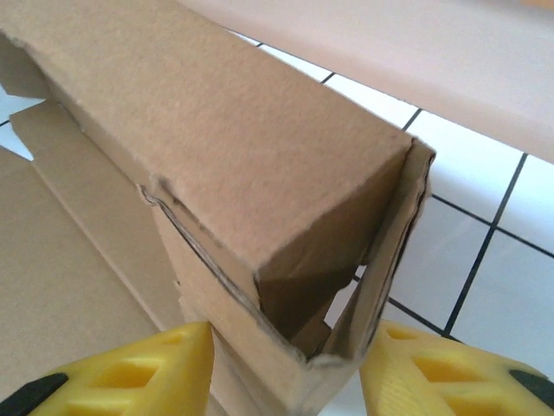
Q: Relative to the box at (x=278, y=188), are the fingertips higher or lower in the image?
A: Lower.
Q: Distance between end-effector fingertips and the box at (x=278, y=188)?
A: 4.5 centimeters.
